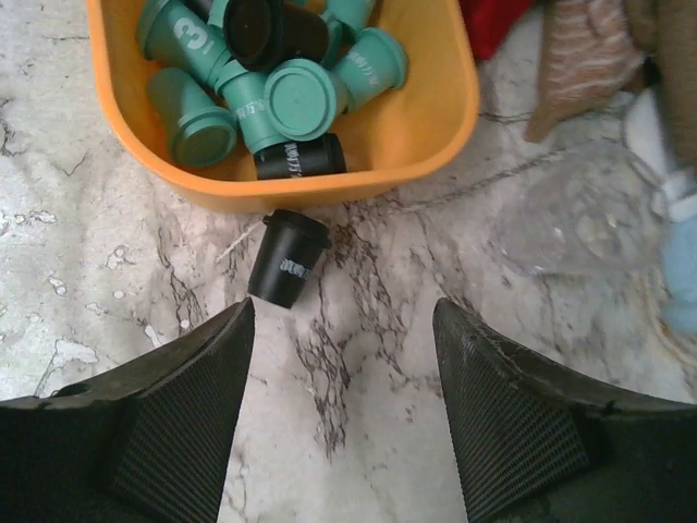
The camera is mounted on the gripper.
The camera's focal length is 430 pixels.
Based on the image, should the gripper go left or right to retreat from the orange basket @ <410, 131>?
(a) right
(b) left
=> b
To get the red cloth @ <490, 19> onto the orange basket @ <410, 131>, is the required image direction down or up?
(a) up
(b) down
=> b
In this photo, is the gripper on the right or the left side of the red cloth @ <490, 19>?
(a) left
(b) right
=> a
